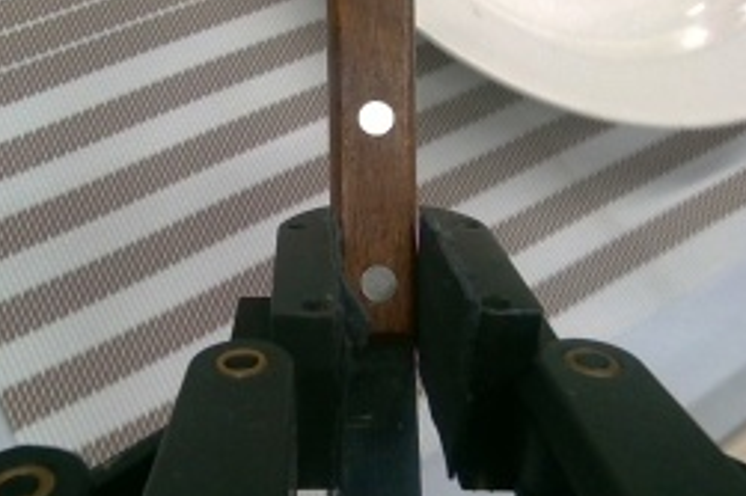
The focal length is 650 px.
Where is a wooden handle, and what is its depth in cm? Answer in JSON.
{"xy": [361, 176], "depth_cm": 10.0}
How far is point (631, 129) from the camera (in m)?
0.224
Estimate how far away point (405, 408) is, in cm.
9.5
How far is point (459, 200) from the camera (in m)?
0.205
